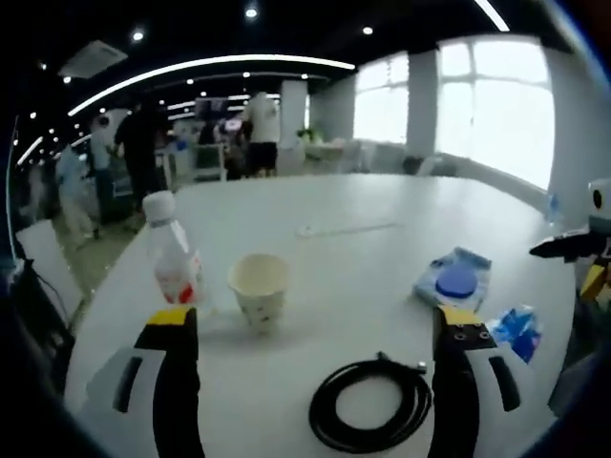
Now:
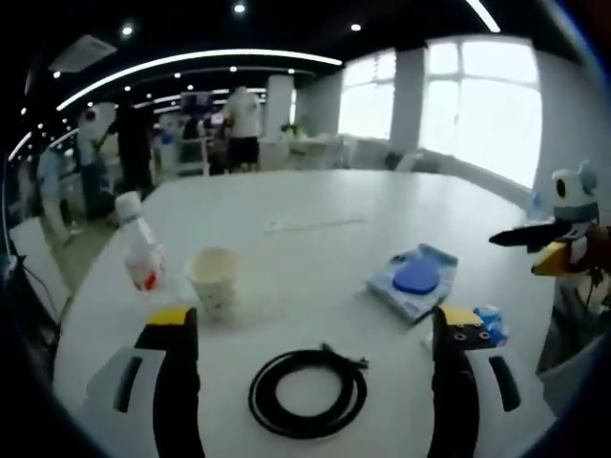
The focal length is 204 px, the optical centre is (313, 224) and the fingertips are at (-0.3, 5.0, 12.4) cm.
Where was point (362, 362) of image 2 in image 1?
[419, 367]
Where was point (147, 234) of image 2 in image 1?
[182, 240]
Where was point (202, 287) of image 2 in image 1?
[251, 299]
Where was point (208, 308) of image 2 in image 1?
[252, 321]
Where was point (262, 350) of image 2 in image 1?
[316, 363]
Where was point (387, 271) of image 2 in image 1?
[429, 276]
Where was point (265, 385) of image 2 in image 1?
[325, 399]
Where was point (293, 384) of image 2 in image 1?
[353, 396]
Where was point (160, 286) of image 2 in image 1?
[198, 299]
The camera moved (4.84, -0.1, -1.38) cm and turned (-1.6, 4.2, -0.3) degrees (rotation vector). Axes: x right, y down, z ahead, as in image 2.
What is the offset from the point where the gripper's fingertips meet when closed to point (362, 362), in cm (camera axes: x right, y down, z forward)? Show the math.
In image 1: (419, 367)
Lens distortion: too large to triangulate
Depth ≈ 18.4 cm
Right of the camera ≈ 5.4 cm
Down from the camera ≈ 15.4 cm
From the fingertips = (right, down, depth) - fingertips = (5.4, 15.4, 18.4) - (-0.3, 5.0, 12.4) = (5.7, 10.4, 6.0) cm
Would closing now pinch that exact spot? no
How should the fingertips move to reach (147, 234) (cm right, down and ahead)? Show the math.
In image 1: (182, 240)
Lens distortion: too large to triangulate
Depth ≈ 17.3 cm
Right of the camera ≈ -18.9 cm
Down from the camera ≈ 1.1 cm
From the fingertips = (right, down, depth) - fingertips = (-18.9, 1.1, 17.3) - (-0.3, 5.0, 12.4) = (-18.6, -3.9, 4.9) cm
Would closing now pinch that exact spot? no
